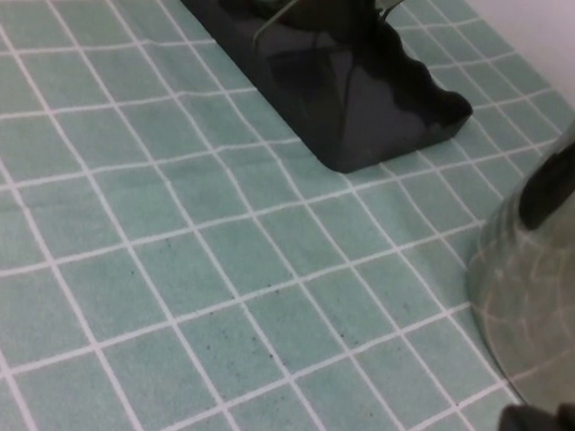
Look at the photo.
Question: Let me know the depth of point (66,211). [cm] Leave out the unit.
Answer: 37.0

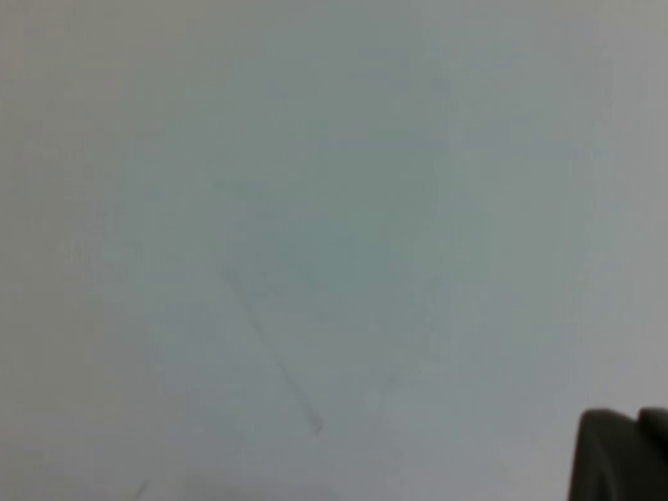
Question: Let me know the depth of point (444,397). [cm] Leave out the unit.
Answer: 48.5

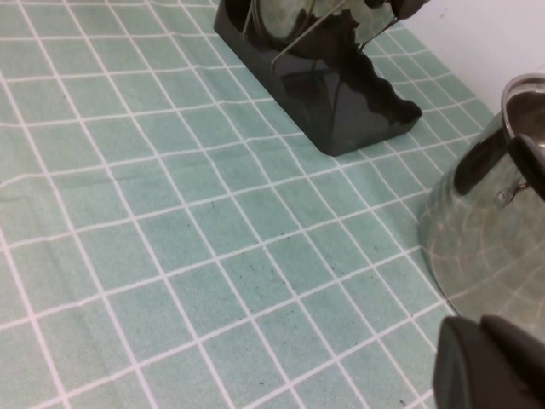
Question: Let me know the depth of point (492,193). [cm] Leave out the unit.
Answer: 36.3

